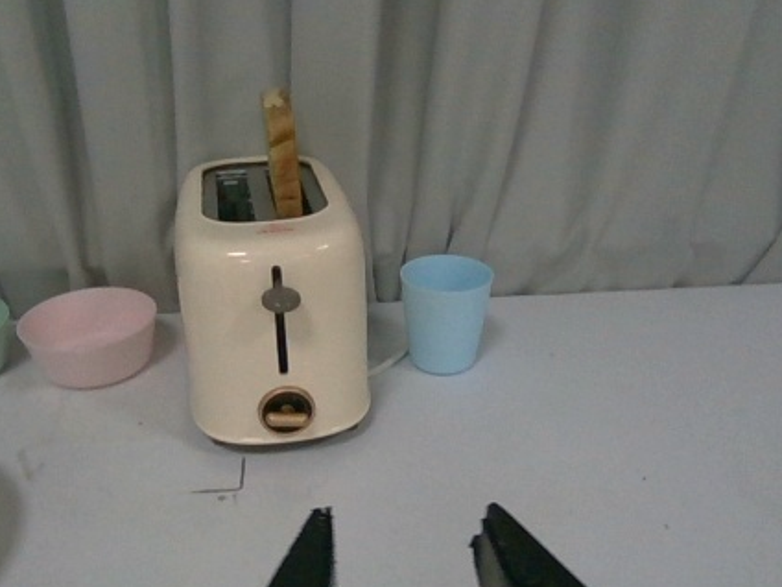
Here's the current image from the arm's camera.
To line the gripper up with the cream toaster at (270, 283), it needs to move 3.7 centimeters left.
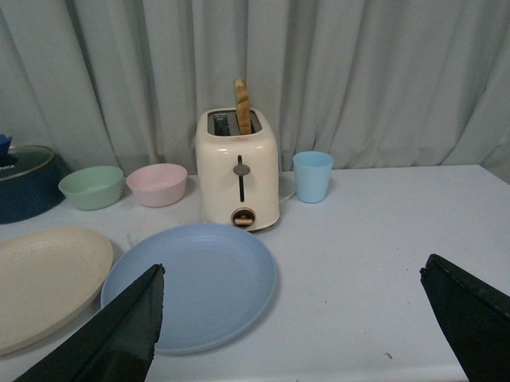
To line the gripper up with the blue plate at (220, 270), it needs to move 6.1 centimeters left.
